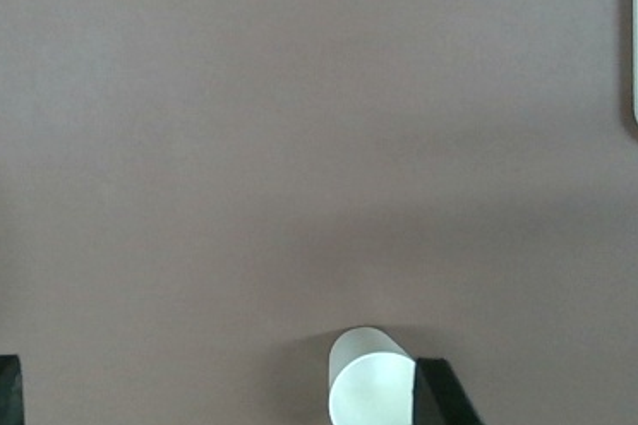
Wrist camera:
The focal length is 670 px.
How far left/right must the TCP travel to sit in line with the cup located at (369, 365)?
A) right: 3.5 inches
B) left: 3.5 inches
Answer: A) right: 3.5 inches
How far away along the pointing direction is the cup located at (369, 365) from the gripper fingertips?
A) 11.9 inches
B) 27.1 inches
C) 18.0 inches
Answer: A) 11.9 inches
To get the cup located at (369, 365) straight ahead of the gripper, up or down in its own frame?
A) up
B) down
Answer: B) down
